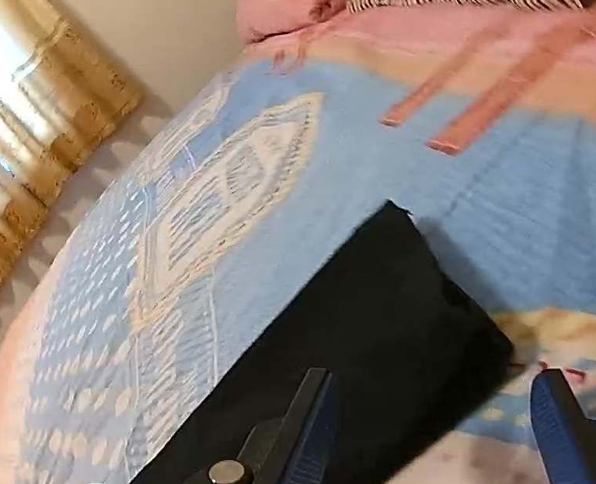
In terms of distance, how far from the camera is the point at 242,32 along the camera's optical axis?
4.318 feet

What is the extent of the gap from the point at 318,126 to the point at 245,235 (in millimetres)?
152

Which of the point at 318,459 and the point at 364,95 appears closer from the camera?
the point at 318,459

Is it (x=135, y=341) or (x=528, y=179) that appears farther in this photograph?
(x=135, y=341)

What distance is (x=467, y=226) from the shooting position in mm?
206

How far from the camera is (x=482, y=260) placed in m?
0.182

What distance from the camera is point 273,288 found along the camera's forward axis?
1.119 feet

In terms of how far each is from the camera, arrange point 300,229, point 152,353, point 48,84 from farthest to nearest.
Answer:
1. point 48,84
2. point 152,353
3. point 300,229

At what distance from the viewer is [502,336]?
14.4cm

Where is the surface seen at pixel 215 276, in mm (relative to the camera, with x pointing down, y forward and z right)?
(32, 449, -79)

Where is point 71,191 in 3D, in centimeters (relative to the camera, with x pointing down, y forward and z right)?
(-26.1, 230.0, -120.8)

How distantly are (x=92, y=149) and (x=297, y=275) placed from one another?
2.190 metres

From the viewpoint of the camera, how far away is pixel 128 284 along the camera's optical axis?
63.9cm

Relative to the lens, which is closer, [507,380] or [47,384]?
[507,380]

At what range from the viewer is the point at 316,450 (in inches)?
3.69

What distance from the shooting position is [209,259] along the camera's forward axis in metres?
0.487

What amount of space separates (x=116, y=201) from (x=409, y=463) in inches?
48.56

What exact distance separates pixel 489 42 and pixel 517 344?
0.323 meters

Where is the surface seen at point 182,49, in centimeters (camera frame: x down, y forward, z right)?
(-92.8, 218.3, -61.3)

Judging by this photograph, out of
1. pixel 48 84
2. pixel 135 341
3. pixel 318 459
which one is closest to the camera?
pixel 318 459

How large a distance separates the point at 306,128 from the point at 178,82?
1.928m

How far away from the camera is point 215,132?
32.96 inches

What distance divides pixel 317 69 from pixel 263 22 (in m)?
0.533
